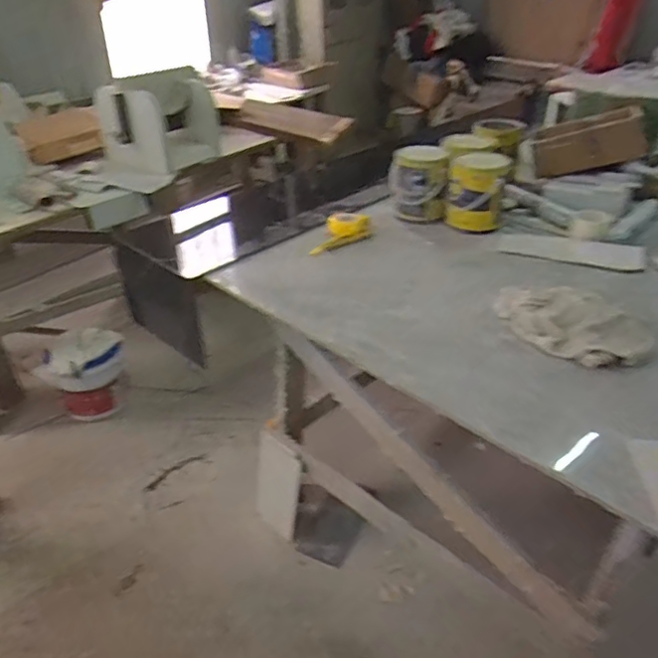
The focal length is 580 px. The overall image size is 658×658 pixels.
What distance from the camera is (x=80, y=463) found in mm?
2181

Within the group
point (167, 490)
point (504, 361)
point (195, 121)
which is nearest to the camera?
point (504, 361)

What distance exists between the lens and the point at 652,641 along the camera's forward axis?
1555mm

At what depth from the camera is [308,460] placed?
162.3 cm

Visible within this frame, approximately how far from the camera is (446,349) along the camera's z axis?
3.470 ft

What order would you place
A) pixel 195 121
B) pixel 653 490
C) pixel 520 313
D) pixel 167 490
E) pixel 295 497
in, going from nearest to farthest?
pixel 653 490, pixel 520 313, pixel 295 497, pixel 167 490, pixel 195 121

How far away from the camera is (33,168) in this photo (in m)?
2.290

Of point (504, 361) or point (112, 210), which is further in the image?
point (112, 210)

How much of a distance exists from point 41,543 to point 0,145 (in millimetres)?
1411

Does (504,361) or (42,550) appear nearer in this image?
(504,361)

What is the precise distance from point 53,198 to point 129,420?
862 millimetres

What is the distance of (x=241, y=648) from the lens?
1.482 metres

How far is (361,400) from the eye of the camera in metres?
1.334

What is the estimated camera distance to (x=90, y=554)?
1721mm

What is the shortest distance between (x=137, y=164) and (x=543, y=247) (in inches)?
64.43

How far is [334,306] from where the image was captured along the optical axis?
1.247 meters

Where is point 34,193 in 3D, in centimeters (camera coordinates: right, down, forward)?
(-108.2, -49.8, 211.8)

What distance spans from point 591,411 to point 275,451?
99.2 cm

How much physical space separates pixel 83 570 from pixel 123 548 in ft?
0.393

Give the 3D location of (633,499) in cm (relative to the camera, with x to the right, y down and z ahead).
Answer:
(40.5, 22.7, 76.8)

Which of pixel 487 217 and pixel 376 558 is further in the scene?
pixel 376 558

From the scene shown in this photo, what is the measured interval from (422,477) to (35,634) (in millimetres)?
1127

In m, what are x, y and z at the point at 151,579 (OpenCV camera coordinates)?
(-0.509, 0.720, 1.655)
